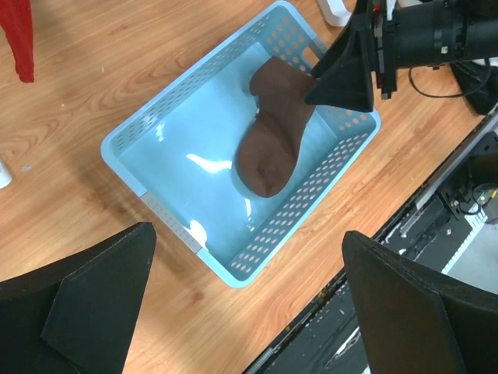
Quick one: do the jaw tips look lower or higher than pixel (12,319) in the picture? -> higher
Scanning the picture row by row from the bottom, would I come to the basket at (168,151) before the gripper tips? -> no
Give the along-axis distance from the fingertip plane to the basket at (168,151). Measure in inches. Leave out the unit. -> 8.9
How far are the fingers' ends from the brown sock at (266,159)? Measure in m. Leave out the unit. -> 0.308
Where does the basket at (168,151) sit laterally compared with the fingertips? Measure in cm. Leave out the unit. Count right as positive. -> -10.2
